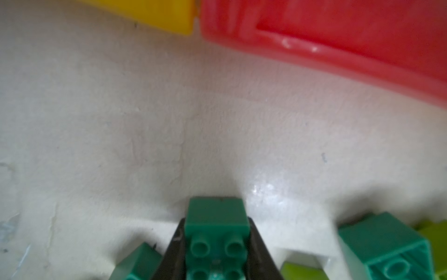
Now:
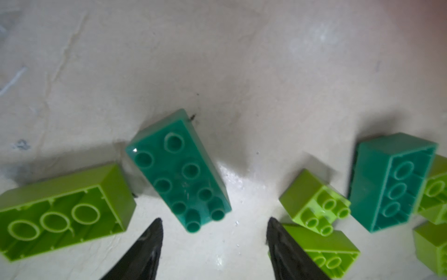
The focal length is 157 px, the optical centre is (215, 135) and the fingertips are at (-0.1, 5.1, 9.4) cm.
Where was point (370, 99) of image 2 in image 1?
[332, 186]
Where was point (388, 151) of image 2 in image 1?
[363, 253]
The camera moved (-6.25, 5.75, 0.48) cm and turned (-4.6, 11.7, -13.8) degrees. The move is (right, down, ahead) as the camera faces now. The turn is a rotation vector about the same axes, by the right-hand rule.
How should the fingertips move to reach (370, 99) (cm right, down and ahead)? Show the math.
In image 1: (332, 186)
Lens distortion: small
Corrected for the turn = (332, 186) rotated by (4.6, -11.7, 13.8) degrees = (275, 187)
Parallax in x = 275 − 370 = -95 px
Pixels from centre = 275 − 215 = 60 px
Depth = (focal length × move right − pixels from centre × move ahead) / parallax = (157 × (-6.25) − 60 × 0.48) / (-95) = (-981.25 − 28.8) / (-95) = -1010.05 / (-95) = 10.6 cm
Right of the camera ≈ 10.6 cm
Down from the camera ≈ -2.2 cm
From the fingertips = (right, down, depth) − fingertips = (10.6, -2.2, 10.6) − (-0.1, 5.1, 9.4) = (10.7, -7.3, 1.2) cm
Between the fingers? no
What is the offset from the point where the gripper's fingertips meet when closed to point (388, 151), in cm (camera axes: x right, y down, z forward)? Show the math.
In image 1: (363, 253)
Lens distortion: small
Corrected for the turn = (363, 253) rotated by (4.6, -11.7, 13.8) degrees = (282, 243)
Parallax in x = 282 − 388 = -106 px
Pixels from centre = 282 − 215 = 67 px
Depth = (focal length × move right − pixels from centre × move ahead) / parallax = (157 × (-6.25) − 67 × 0.48) / (-106) = (-981.25 − 32.16) / (-106) = -1013.41 / (-106) = 9.6 cm
Right of the camera = (x − centre x) × depth / focal length = (388 − 215) × 9.6 / 157 = 10.6 cm
Down from the camera = (y − centre y) × depth / focal length = (151 − 135) × 9.6 / 157 = 1.0 cm
From the fingertips = (right, down, depth) − fingertips = (10.6, 1.0, 9.6) − (-0.1, 5.1, 9.4) = (10.7, -4.1, 0.2) cm
Between the fingers? no
